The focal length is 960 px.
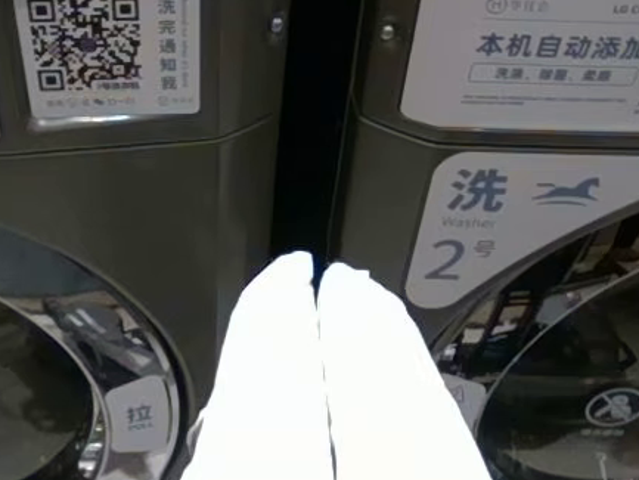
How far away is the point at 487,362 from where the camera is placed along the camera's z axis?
0.818 metres

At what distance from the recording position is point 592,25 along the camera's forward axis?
1.932 ft

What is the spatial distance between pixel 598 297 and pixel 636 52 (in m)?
0.234

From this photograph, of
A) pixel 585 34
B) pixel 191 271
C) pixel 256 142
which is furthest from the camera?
pixel 191 271

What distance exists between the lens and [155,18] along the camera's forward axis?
555 millimetres

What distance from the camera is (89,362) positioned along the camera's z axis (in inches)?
29.99

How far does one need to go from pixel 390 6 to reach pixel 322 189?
177mm

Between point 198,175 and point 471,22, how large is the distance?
0.195 meters

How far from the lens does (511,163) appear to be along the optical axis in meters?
0.661

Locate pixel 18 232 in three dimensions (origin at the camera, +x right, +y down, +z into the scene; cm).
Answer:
(-20.7, -0.6, 64.5)

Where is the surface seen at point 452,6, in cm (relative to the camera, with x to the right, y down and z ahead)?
(7.2, -13.1, 57.7)

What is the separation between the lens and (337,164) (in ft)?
2.353

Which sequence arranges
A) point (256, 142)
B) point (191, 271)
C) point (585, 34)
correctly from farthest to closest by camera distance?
point (191, 271)
point (256, 142)
point (585, 34)

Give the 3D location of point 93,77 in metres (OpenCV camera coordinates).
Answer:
(-0.135, -0.095, 0.573)

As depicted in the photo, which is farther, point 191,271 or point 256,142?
point 191,271

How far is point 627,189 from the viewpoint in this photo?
2.245 feet

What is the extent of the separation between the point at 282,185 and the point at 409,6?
0.199m

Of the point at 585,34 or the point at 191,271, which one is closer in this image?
the point at 585,34

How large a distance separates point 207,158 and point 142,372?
0.229m

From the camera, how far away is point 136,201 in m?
0.649

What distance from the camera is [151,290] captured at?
71.6 centimetres

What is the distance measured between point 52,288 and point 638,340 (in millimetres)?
487
